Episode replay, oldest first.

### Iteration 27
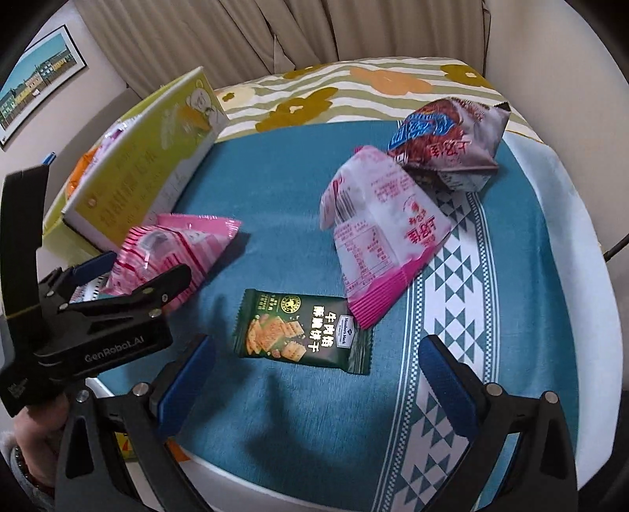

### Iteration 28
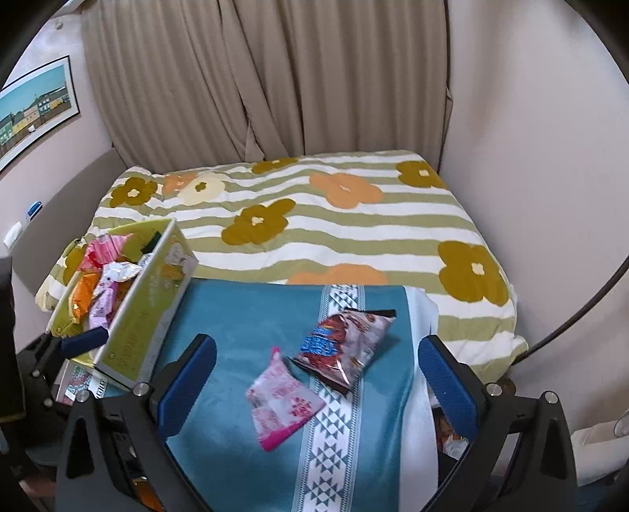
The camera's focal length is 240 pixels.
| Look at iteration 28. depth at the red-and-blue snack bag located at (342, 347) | 265 millimeters. |
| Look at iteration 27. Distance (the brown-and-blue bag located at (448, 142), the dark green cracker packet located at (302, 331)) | 153 millimeters. |
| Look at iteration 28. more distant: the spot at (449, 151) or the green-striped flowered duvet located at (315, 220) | The spot at (449, 151). |
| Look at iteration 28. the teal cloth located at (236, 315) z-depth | 382 millimeters. |
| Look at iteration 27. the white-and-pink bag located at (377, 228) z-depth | 137 millimeters. |
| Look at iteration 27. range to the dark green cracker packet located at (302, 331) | 149 millimeters. |
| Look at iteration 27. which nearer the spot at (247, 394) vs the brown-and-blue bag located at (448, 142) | The brown-and-blue bag located at (448, 142). |
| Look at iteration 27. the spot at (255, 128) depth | 639 millimeters. |
